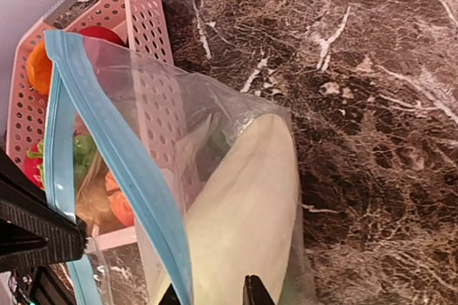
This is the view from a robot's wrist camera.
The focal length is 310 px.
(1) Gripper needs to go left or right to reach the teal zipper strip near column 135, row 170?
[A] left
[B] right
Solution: A
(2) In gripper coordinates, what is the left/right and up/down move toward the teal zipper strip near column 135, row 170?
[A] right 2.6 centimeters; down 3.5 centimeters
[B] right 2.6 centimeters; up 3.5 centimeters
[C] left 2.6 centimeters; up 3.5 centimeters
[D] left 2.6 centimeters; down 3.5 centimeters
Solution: C
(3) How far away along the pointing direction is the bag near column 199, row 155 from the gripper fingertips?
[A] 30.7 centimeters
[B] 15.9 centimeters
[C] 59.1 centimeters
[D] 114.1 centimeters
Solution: B
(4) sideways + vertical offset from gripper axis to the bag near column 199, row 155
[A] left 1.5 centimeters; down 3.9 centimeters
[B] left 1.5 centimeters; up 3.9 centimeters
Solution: A
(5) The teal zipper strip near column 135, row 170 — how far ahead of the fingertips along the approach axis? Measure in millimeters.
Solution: 19 millimeters
